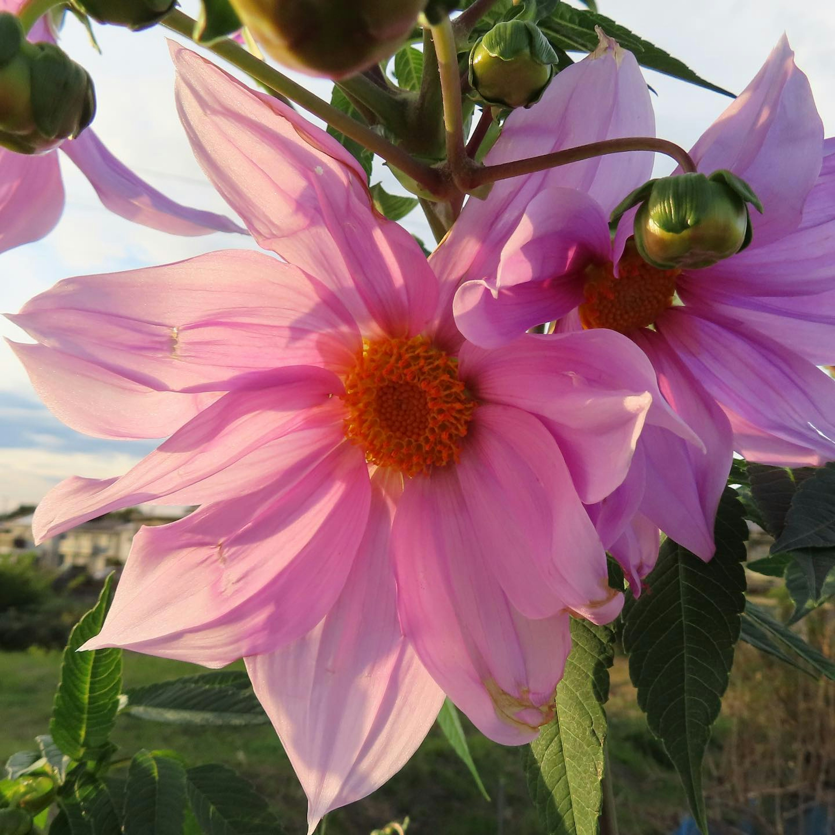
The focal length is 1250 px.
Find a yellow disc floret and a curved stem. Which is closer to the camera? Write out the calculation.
Yellow disc floret: at (407, 405), depth ≈ 29.2 cm
Curved stem: at (312, 104), depth ≈ 23.8 cm
Comparison: 23.8 < 29.2
Answer: curved stem
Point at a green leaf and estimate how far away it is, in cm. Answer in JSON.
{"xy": [88, 688], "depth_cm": 35.9}
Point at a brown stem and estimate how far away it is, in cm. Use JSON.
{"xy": [574, 156], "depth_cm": 23.3}
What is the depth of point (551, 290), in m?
0.246
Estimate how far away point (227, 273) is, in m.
0.253
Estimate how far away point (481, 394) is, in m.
0.284
